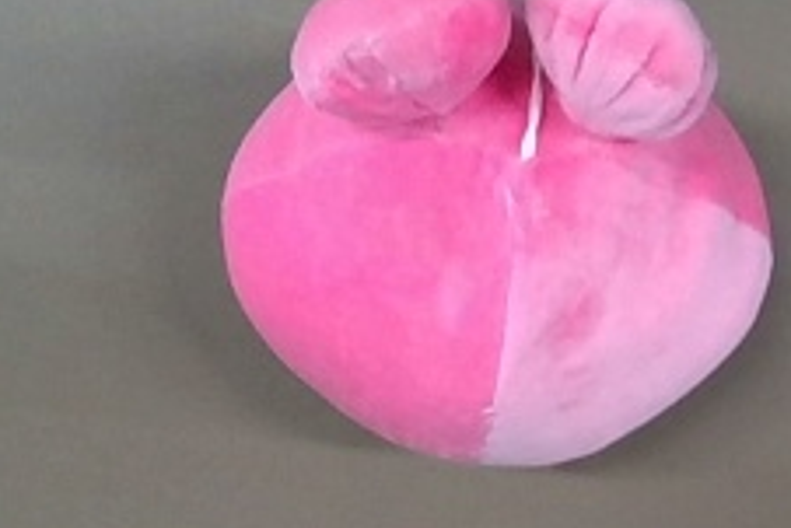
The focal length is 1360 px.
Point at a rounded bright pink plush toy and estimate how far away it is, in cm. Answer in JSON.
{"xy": [498, 239], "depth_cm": 39.0}
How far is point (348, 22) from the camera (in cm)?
34.4
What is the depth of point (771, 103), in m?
0.52
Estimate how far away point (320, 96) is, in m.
0.36
